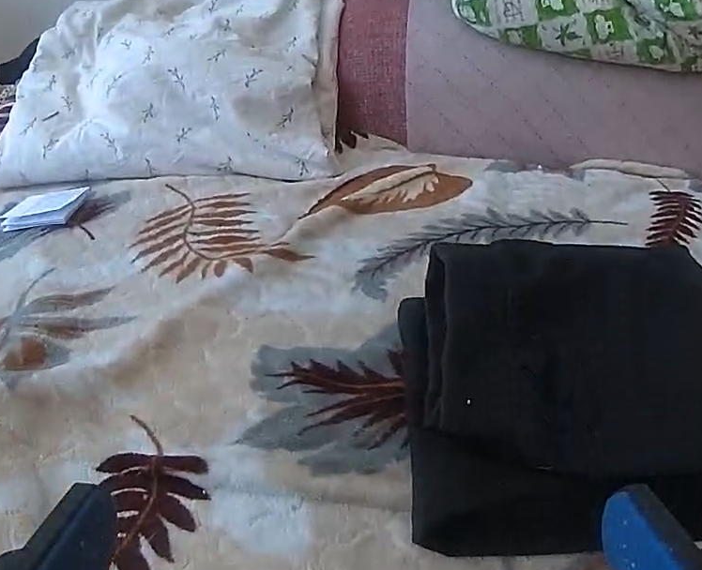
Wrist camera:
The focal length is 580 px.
Report the depth value at the spot at 182,351. Answer in m. A rough figure will do.
=> around 0.34 m
Report the depth value at the spot at 282,252. Answer in m. A rough figure will do.
=> around 0.44 m
Report the depth value at the spot at 537,185. Answer in m. A rough figure will do.
=> around 0.56 m
Report the depth value at the spot at 587,7. Answer in m. A rough figure will do.
=> around 0.52 m
Report the depth value at the spot at 53,240. Answer in m. A rough figure will do.
=> around 0.46 m
Report the depth value at the spot at 319,442. Answer in m. A rough figure will do.
=> around 0.28 m
Estimate, in the real 3D scene, the distance from the spot at 182,351 to the spot at 282,252. Answer in m. A rough figure will do.
=> around 0.12 m
What distance separates the spot at 680,255 from the camera, in m? A rough figure will do.
=> around 0.32 m
